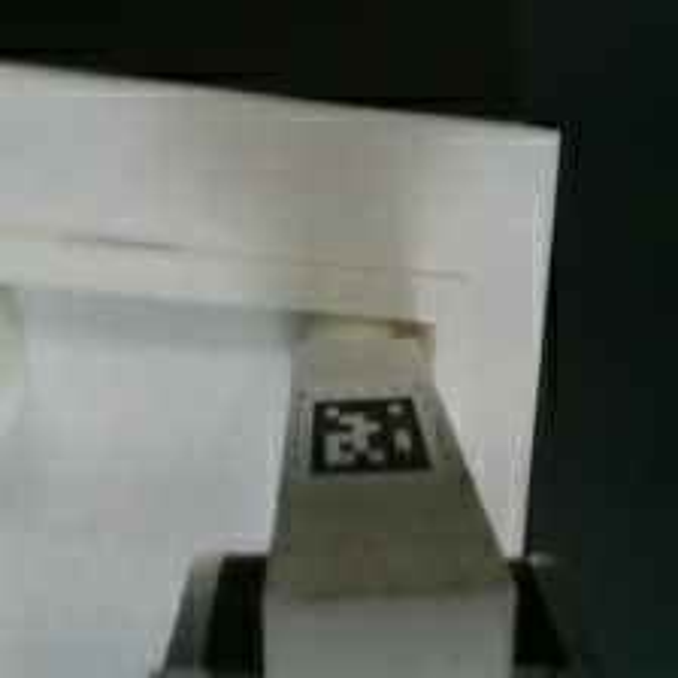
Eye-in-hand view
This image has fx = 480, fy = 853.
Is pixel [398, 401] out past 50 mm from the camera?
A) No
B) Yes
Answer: B
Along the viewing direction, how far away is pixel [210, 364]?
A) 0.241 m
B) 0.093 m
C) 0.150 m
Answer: C
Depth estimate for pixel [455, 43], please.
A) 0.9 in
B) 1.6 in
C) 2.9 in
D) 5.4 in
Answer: D
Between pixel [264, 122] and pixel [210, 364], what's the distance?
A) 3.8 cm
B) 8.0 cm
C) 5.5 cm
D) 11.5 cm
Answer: C
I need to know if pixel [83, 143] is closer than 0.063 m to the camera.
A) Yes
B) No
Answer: B
